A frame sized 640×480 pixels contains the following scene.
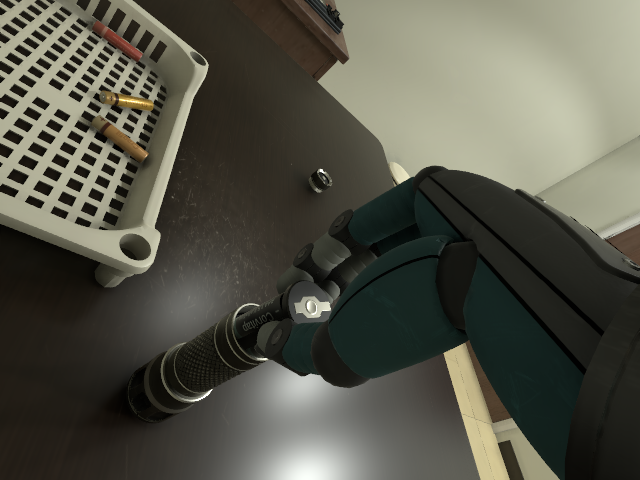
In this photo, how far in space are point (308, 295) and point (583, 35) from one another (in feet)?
8.16

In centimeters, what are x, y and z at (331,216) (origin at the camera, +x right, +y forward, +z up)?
(1.5, 50.8, 3.1)

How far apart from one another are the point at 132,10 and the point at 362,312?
399 millimetres

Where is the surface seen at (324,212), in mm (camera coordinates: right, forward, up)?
(6, 500, 36)

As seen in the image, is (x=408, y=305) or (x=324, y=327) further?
(x=324, y=327)

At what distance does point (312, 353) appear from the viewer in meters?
0.10

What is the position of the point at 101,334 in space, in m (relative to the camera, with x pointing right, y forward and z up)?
(-0.127, 0.220, -0.055)

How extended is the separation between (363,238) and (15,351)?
182 millimetres

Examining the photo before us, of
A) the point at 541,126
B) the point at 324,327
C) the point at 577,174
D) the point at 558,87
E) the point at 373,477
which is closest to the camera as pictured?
the point at 324,327

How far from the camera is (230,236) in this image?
0.34 metres

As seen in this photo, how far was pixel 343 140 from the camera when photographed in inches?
27.66

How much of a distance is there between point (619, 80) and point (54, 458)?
2.85m

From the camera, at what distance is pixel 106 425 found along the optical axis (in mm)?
199

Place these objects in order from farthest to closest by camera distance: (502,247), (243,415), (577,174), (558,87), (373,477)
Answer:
(577,174)
(558,87)
(373,477)
(243,415)
(502,247)

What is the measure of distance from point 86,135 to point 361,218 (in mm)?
250

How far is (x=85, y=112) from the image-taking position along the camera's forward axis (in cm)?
29.7

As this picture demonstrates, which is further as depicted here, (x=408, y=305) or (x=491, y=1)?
(x=491, y=1)

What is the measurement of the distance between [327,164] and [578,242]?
539 mm

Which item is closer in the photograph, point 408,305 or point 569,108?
point 408,305

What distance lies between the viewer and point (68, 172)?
0.26 m

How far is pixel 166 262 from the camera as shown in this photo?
0.28 meters

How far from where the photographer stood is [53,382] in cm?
19.2

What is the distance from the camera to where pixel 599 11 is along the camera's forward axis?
186.2cm
